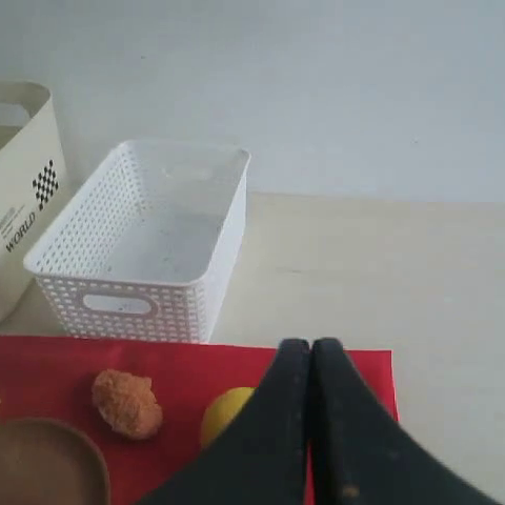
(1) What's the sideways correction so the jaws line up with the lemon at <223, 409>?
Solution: Maybe 55mm to the left.
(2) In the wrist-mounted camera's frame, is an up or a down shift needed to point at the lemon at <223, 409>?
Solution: Direction: down.
